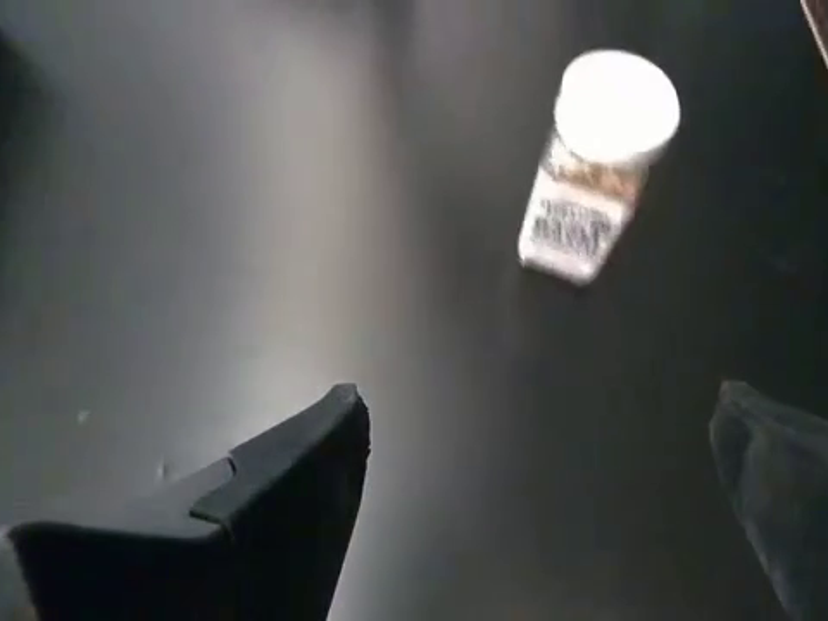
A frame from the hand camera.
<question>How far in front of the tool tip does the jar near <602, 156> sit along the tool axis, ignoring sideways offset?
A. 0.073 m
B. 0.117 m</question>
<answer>B. 0.117 m</answer>
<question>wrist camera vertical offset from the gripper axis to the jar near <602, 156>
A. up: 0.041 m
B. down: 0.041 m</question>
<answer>A. up: 0.041 m</answer>
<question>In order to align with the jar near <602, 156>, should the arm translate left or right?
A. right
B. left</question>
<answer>A. right</answer>
